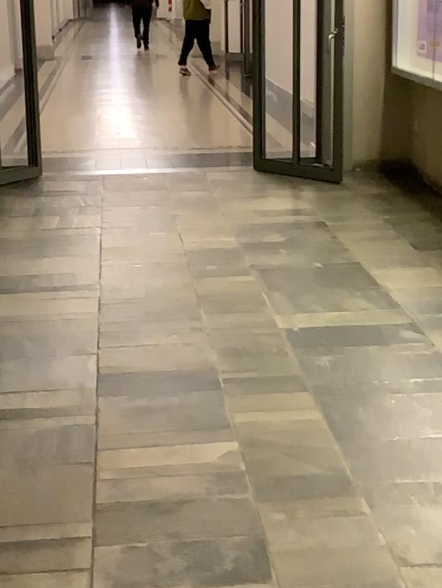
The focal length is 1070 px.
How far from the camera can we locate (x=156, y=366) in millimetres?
4092

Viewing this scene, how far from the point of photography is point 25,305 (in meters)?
4.79

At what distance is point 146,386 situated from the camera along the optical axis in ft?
12.8

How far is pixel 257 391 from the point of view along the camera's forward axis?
3849 millimetres

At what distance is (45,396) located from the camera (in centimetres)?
382

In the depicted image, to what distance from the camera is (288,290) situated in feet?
16.3
